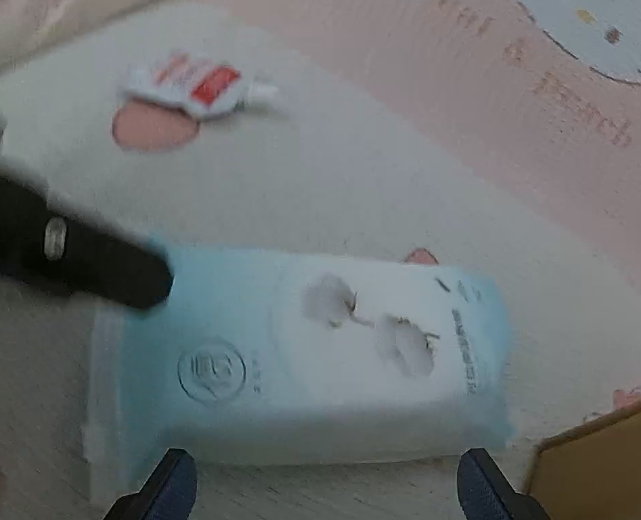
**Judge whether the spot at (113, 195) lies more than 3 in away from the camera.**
Yep

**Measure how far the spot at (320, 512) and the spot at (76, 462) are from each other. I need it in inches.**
4.2 in

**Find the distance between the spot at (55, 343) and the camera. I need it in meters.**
0.159 m

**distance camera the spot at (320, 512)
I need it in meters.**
0.154 m

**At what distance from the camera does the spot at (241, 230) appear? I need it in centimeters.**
21.0 cm

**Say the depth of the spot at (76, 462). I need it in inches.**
5.3 in

